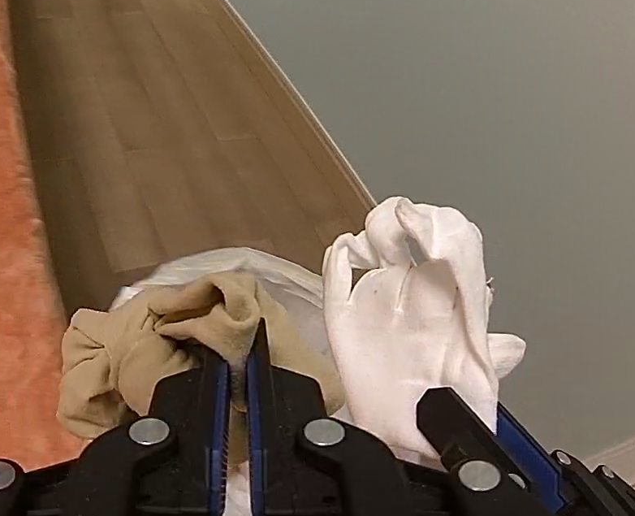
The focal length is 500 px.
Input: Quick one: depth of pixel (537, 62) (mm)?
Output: It's about 780 mm away.
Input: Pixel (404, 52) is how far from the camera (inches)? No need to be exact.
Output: 40 in, roughly.
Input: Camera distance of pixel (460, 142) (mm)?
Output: 968 mm or so.
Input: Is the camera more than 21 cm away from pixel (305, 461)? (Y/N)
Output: N
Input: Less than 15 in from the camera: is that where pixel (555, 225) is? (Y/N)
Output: N
